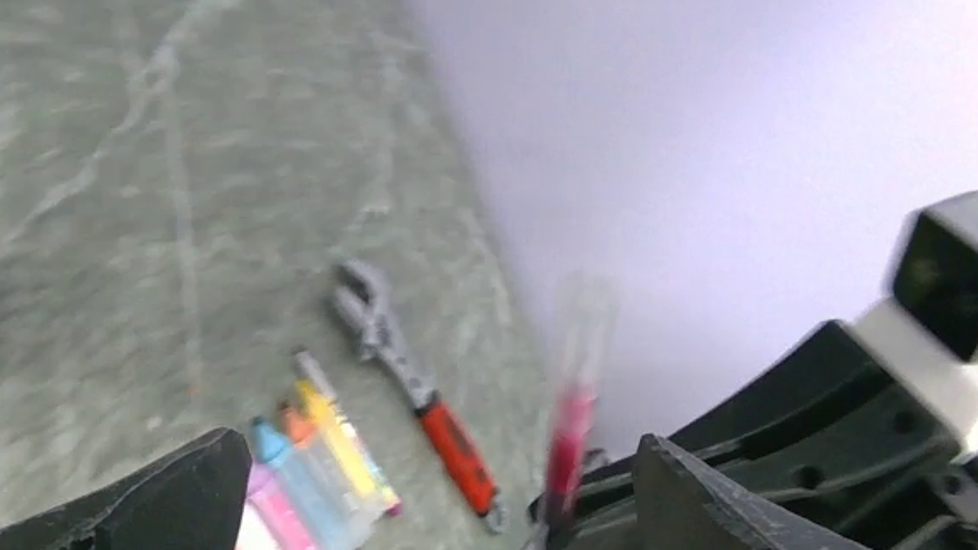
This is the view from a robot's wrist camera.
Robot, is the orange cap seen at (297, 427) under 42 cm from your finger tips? yes
